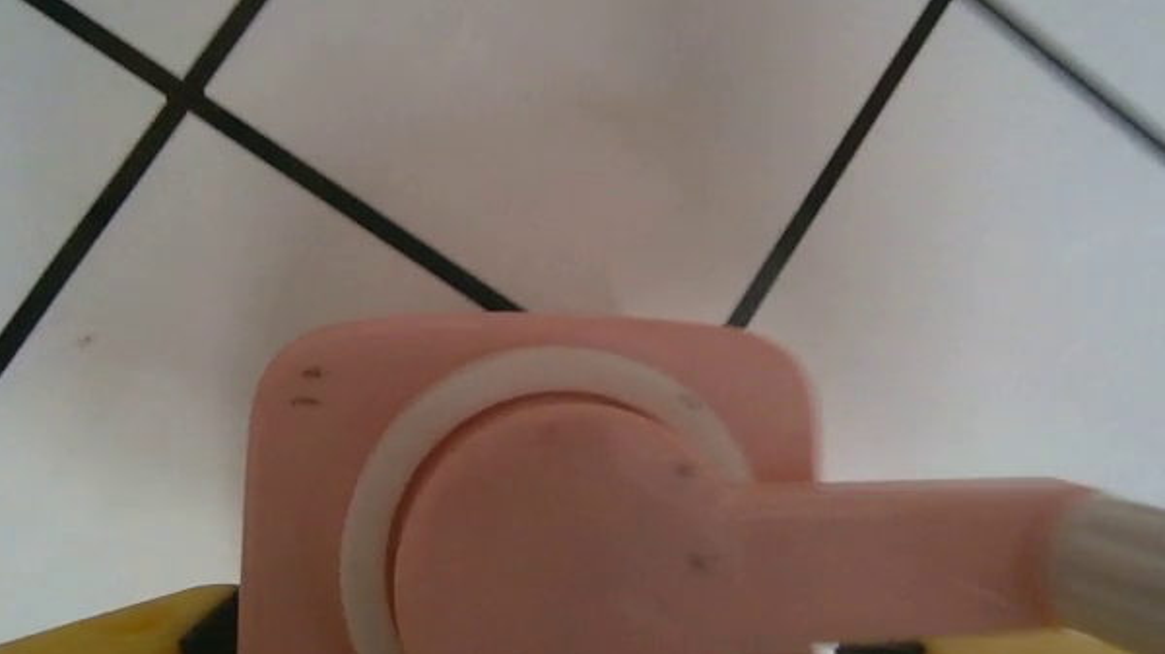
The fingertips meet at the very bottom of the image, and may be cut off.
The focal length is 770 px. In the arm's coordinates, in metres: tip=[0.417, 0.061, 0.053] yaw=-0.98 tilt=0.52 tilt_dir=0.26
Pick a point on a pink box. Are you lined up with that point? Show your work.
Pink box: at (529, 534)
Where the gripper would land: (551, 623)
Offset right in the picture ≈ -0.008 m
Offset up in the picture ≈ 0.019 m
Picture right, in the arm's axes = (cos(yaw), sin(yaw)) = (cos(-0.98), sin(-0.98)) = (0.557, -0.830)
Picture up, in the arm's axes = (-sin(yaw), cos(yaw)) = (0.830, 0.557)
Move = offset right × picture right + offset up × picture up = -0.008 × (0.557, -0.830) + 0.019 × (0.830, 0.557) = (0.011, 0.017) m
Target = tip + move = (0.417, 0.061) + (0.011, 0.017) = (0.428, 0.078) m
Distance to move = √(0.011² + 0.017²) = 0.02025 m
Lined up (within 0.02 m)? 0.02025 ≥ 0.02, so no
